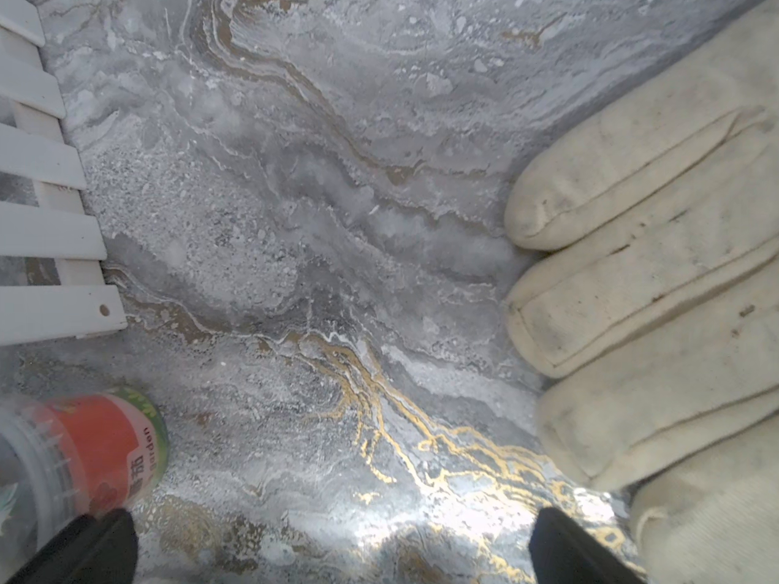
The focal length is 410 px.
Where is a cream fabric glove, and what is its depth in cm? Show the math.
Pixel: (759, 347)
Endpoints: (681, 315), (743, 429)
Apparent size = √((743 − 681)² + (429 − 315)²) = 130 px
True size ≈ 3.9 cm
Distance from the camera = focal length × true size ÷ apparent size = 410 × 3.9 ÷ 130 = 12.3 cm
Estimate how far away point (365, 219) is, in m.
0.169
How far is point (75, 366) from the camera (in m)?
0.220
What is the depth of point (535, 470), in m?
0.153
